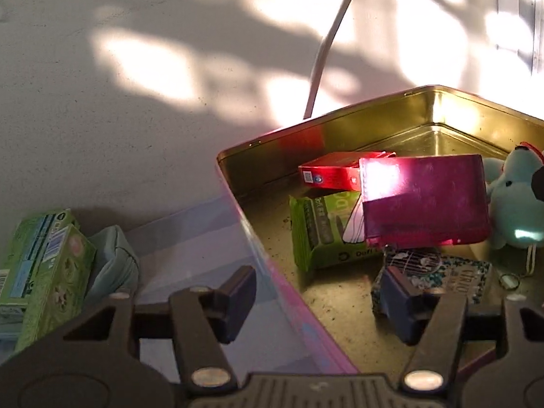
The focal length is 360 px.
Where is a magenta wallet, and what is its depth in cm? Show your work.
Pixel: (418, 200)
Endpoints: (422, 157), (428, 246)
Apparent span = √((428 - 422)² + (246 - 157)²) = 89 px
Actual span ≈ 6.8 cm
Distance = focal length × actual span / apparent span = 360 × 6.8 / 89 = 27.5 cm
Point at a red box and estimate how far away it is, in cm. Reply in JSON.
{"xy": [337, 170], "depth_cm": 34.0}
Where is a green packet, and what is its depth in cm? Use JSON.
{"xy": [319, 220], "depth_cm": 30.3}
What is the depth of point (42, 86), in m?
0.274
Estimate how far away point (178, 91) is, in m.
0.349
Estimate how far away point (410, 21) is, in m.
0.434
